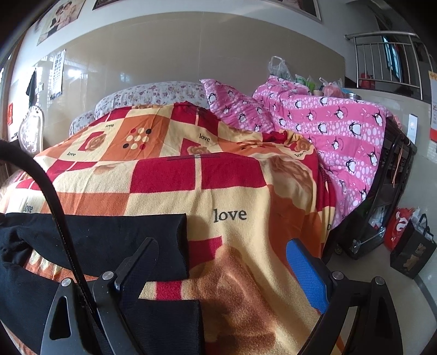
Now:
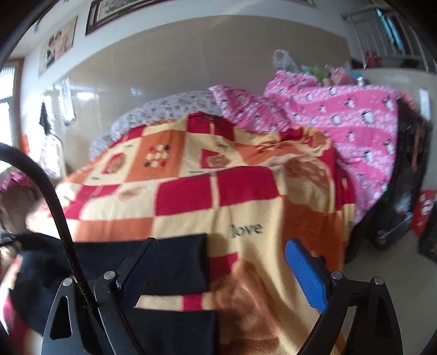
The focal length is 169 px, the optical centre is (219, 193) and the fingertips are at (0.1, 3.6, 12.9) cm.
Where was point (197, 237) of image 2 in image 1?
[177, 219]
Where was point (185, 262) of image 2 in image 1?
[161, 243]
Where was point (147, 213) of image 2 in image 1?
[122, 189]
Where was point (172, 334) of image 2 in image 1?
[149, 327]
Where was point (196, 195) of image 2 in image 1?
[177, 175]
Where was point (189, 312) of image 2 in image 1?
[165, 302]
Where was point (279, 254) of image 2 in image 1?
[267, 243]
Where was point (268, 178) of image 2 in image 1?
[254, 167]
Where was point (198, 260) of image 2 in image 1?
[177, 244]
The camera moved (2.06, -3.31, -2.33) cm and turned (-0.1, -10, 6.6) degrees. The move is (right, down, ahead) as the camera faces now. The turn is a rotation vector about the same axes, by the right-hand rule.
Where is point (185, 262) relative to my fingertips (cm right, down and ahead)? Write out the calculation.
In image 1: (161, 243)
Lens distortion: too large to triangulate
Estimated depth ≈ 23.6 cm
Right of the camera ≈ -5.1 cm
Down from the camera ≈ 10.4 cm
Offset = (right, down, depth) - fingertips = (-5.1, 10.4, 23.6) - (0.1, 3.6, 12.9) = (-5.2, 6.8, 10.7) cm
Between the fingers? no
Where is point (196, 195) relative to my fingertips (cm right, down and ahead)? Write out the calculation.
In image 1: (177, 175)
Lens distortion: small
With the camera's turn undone = (177, 175) rotated by (0.1, 10, -6.6) degrees = (206, 178)
Shift in y = 178 - 195 = -17 px
Pixels from centre = 178 - 193 = -15 px
Depth = (focal length × move down - pixels from centre × move ahead) / shift = (169 × (-3.31) - (-15) × (-2.33)) / (-17) = (-559.39 - 34.95) / (-17) = -594.34 / (-17) = 35.0 cm
Right of the camera = (x - centre x) × depth / focal length = (196 - 219) × 35.0 / 169 = -4.8 cm
Down from the camera = (y - centre y) × depth / focal length = (195 - 193) × 35.0 / 169 = 0.4 cm
Offset = (right, down, depth) - fingertips = (-4.8, 0.4, 35.0) - (0.1, 3.6, 12.9) = (-4.9, -3.2, 22.1) cm
Between the fingers? no
